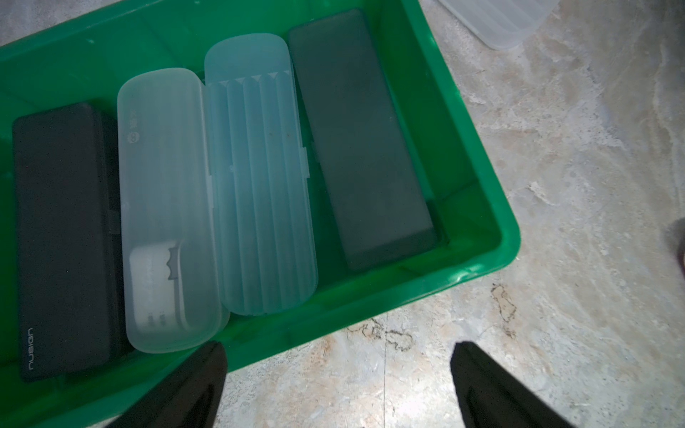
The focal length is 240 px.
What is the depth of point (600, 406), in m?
0.182
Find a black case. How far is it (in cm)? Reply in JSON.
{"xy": [72, 327], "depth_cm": 17.3}
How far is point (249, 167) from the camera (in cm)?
19.4
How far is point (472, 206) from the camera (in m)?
0.160
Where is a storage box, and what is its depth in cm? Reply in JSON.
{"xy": [70, 64], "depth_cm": 18.2}
